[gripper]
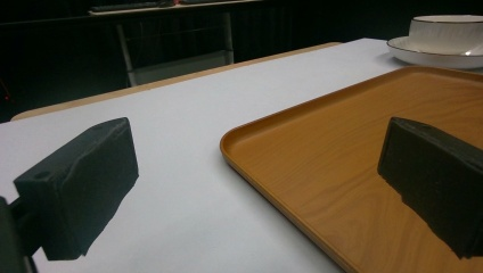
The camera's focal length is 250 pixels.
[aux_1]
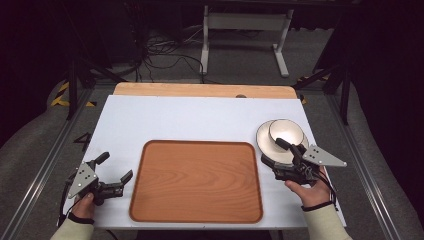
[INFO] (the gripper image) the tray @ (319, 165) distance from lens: 20.6 centimetres
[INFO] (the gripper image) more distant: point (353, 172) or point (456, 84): point (456, 84)
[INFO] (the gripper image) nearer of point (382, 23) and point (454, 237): point (454, 237)
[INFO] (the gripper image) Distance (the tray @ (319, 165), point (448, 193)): 14.7 centimetres
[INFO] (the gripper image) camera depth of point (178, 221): 16.6 centimetres
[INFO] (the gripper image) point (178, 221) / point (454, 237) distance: 14.5 centimetres
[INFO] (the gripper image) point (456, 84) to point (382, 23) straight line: 94.2 centimetres
